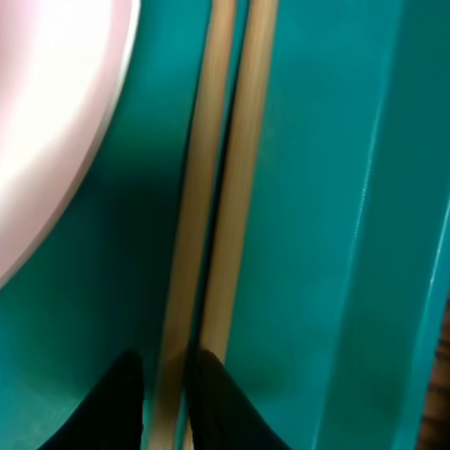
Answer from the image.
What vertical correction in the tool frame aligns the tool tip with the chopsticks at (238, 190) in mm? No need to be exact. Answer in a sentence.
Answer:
In the wrist view, the vertical jog that puts the tool tip in line with the chopsticks at (238, 190) is 38 millimetres up.
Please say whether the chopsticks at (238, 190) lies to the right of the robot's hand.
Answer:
yes
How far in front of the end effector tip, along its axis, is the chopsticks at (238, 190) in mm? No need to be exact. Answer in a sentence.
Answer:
Measured along the approach axis, the fingertips are short of the chopsticks at (238, 190) by 19 millimetres.
